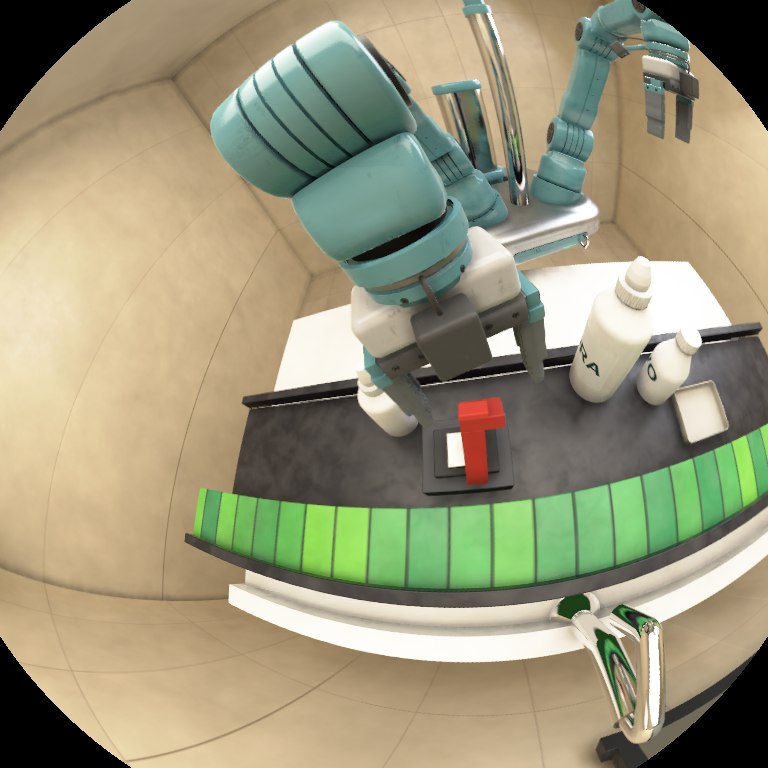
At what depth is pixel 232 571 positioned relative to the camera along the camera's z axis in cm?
115.9

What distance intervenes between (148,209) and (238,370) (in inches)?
44.63

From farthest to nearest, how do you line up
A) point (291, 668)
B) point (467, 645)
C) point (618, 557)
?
point (291, 668), point (467, 645), point (618, 557)

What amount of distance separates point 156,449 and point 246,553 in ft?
3.345

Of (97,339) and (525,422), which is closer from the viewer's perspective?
(525,422)

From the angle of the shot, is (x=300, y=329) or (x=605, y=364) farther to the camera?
(x=300, y=329)

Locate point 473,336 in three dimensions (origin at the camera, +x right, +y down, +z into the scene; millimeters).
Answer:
(42, -22, 125)

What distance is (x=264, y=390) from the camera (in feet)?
5.774

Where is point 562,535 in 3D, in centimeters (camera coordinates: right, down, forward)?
(20.0, 16.9, 23.2)

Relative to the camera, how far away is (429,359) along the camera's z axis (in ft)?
0.441

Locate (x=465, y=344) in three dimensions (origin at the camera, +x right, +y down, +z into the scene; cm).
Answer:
(3.9, -1.9, 12.8)

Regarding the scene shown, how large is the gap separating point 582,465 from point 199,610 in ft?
4.970

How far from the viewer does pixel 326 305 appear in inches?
85.70

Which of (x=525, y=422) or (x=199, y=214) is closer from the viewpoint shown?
(x=525, y=422)

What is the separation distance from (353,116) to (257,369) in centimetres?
185.5

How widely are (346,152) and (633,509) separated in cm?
40.7

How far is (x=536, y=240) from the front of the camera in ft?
1.678

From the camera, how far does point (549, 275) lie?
1.962 feet

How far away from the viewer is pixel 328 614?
1.242 feet

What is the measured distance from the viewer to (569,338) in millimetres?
502

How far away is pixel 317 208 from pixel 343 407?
1.498ft

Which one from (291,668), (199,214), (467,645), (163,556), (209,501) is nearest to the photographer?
(467,645)

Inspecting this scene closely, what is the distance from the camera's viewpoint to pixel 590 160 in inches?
46.60
